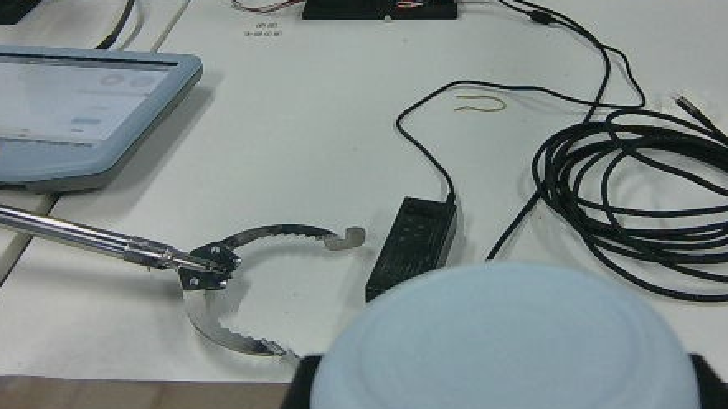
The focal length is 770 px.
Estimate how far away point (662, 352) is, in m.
0.116
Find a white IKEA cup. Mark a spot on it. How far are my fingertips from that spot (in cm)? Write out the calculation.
Where the fingertips would meet: at (500, 389), depth ≈ 16.0 cm
White IKEA cup: at (501, 385), depth ≈ 11.0 cm
Ahead = object depth − fingertip depth = 11.0 − 16.0 = -5.0 cm
Right of the fingertips ≈ -0.4 cm
Down from the fingertips ≈ -1.9 cm
Straight-line distance = √(ahead² + right² + down²) = √((-5.0)² + (-0.4)² + (-1.9)²) = 5.4 cm
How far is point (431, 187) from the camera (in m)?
0.690
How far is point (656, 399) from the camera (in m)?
0.107
